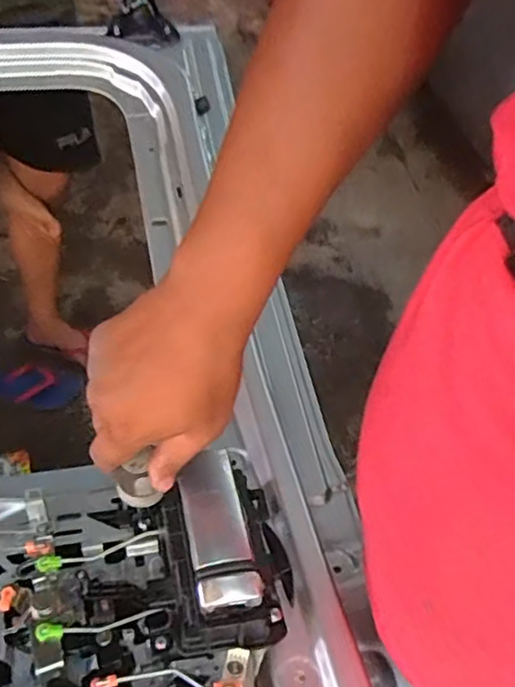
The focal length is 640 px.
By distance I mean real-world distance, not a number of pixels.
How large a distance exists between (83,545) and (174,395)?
0.709 feet

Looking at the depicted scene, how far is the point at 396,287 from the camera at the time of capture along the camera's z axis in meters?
1.873

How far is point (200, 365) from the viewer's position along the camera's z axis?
15.26 inches

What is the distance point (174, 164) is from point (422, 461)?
678 millimetres

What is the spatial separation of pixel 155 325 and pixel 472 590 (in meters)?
0.230

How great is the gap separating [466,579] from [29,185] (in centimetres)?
132.1

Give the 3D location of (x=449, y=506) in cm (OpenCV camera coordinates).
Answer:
(8.6, 7.4, 29.1)

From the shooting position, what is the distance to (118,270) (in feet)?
6.283

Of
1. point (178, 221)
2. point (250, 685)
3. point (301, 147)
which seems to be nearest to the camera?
point (301, 147)

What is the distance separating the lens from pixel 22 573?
489 millimetres

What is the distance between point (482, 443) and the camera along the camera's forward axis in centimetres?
27.1

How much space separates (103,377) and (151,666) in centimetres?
22.4

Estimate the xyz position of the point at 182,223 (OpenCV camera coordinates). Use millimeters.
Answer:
(-98, -149, 847)

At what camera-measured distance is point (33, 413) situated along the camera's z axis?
1.590 metres

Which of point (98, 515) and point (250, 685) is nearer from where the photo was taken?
point (250, 685)

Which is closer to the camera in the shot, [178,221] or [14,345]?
[178,221]

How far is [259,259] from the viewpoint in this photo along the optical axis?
388mm

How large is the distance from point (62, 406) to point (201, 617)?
1.299 m

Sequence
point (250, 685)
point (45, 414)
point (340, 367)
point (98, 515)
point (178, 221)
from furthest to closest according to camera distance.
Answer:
point (340, 367) > point (45, 414) > point (178, 221) > point (98, 515) > point (250, 685)

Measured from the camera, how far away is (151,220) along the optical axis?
2.758 feet

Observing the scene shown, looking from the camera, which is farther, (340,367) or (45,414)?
(340,367)

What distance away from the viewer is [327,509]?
63.6 cm

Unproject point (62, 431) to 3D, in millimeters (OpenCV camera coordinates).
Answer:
(-503, 228, 1614)
